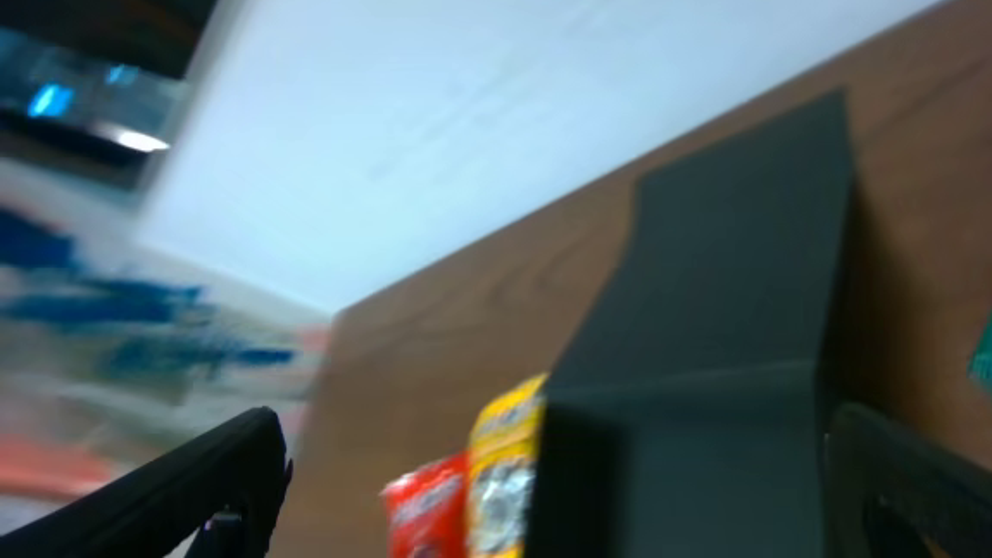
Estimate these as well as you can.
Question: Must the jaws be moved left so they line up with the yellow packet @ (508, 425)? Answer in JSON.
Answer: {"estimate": true}

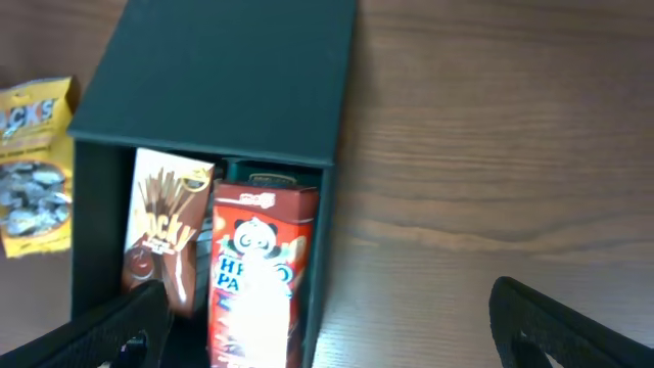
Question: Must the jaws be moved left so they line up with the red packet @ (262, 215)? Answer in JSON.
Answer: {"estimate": true}

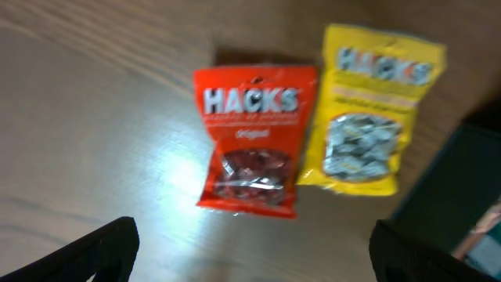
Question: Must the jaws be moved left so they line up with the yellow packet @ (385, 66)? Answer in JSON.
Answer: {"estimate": false}

